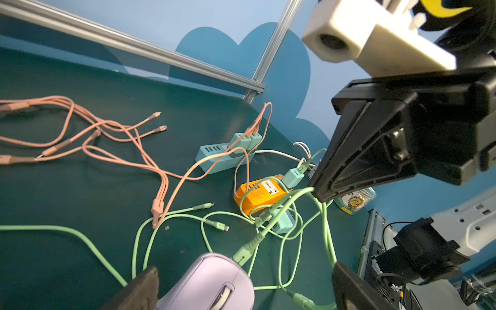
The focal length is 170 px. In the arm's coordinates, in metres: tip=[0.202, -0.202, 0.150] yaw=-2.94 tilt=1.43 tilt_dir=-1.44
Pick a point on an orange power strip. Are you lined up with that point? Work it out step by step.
Orange power strip: at (257, 194)
Going straight down, the gripper lands: below the picture
Error right in the picture ~ 0.079 m
Error up in the picture ~ 0.182 m
Picture right, in the arm's axes = (cos(yaw), sin(yaw)) = (cos(-2.94), sin(-2.94)) = (-0.980, -0.200)
Picture up, in the arm's axes = (-sin(yaw), cos(yaw)) = (0.200, -0.980)
Move = error right * picture right + error up * picture up = 0.079 * (-0.980, -0.200) + 0.182 * (0.200, -0.980) = (-0.041, -0.194) m
Goal = tip + move = (0.202, -0.202) + (-0.041, -0.194) = (0.161, -0.396) m
Distance to move = sqrt((-0.041)**2 + (-0.194)**2) = 0.198 m
Lined up (within 0.02 m)? 0.198 >= 0.02, so no
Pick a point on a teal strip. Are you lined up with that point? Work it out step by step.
Teal strip: at (224, 160)
Going straight down, the gripper lands: below the picture
Error right in the picture ~ 0.007 m
Error up in the picture ~ 0.237 m
Picture right, in the arm's axes = (cos(yaw), sin(yaw)) = (cos(-2.94), sin(-2.94)) = (-0.980, -0.200)
Picture up, in the arm's axes = (-sin(yaw), cos(yaw)) = (0.200, -0.980)
Move = error right * picture right + error up * picture up = 0.007 * (-0.980, -0.200) + 0.237 * (0.200, -0.980) = (0.041, -0.234) m
Goal = tip + move = (0.202, -0.202) + (0.041, -0.234) = (0.243, -0.436) m
Distance to move = sqrt(0.041**2 + (-0.234)**2) = 0.238 m
Lined up (within 0.02 m)? 0.238 >= 0.02, so no
